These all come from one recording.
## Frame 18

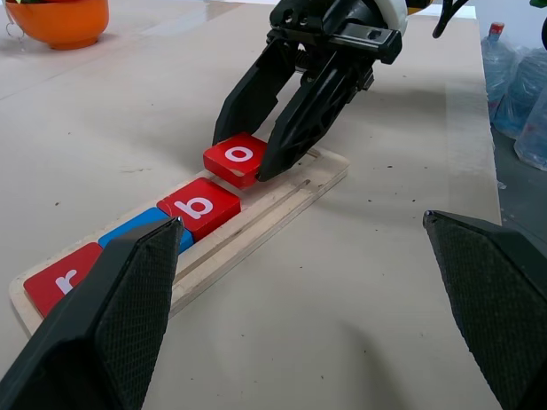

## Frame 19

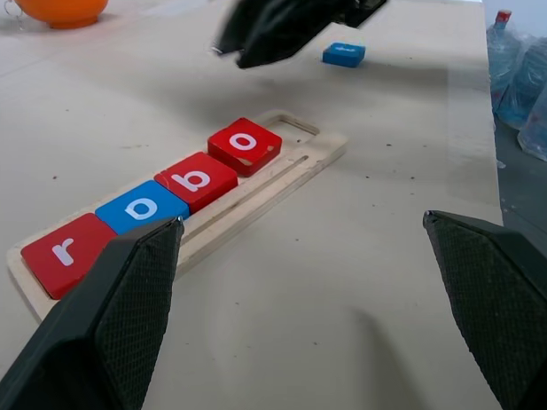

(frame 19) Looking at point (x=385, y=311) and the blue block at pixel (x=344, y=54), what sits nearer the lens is point (x=385, y=311).
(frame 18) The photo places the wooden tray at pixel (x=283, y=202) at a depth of 7 in.
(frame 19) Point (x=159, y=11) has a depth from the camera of 19 in.
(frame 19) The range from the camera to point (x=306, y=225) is 7 in.
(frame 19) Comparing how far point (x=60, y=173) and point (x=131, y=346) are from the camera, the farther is point (x=60, y=173).
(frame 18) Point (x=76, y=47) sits 17 in from the camera.
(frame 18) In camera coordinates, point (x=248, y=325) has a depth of 5 in.
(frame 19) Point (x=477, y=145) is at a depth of 9 in.
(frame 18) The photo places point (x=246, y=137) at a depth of 8 in.
